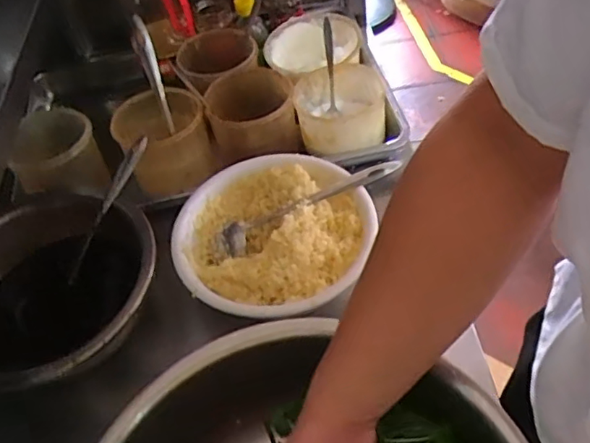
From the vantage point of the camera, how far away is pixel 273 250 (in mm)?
668

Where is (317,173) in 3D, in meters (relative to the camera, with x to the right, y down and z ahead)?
(0.029, -0.063, 0.751)

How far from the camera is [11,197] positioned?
75.4 cm

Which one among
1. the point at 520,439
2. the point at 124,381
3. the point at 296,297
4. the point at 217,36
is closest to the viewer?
the point at 520,439

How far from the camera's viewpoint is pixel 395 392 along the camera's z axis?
445mm

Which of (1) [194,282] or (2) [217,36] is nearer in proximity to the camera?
(1) [194,282]

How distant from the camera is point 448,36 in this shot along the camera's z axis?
260.5cm

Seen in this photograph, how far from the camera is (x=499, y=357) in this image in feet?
2.56

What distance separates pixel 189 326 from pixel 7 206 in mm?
287

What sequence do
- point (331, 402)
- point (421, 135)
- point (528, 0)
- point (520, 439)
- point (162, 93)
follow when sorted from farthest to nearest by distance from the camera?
point (421, 135), point (162, 93), point (520, 439), point (331, 402), point (528, 0)

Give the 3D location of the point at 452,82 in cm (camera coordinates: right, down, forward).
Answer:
(65.0, -57.0, 235.4)

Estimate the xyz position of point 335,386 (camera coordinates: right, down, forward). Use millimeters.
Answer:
(30, 125, 431)

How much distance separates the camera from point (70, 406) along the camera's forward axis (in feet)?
2.27

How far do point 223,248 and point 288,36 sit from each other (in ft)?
1.44

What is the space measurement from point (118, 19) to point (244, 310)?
2.596 feet

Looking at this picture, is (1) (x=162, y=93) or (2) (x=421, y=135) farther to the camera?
(2) (x=421, y=135)

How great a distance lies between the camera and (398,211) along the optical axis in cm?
40.3

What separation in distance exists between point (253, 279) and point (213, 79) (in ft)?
1.16

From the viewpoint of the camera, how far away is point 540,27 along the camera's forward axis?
304mm

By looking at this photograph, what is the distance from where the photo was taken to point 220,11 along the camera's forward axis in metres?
0.96

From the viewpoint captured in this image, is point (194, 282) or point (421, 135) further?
point (421, 135)

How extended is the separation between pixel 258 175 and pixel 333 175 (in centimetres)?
10.1

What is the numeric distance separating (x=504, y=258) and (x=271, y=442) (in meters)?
0.33
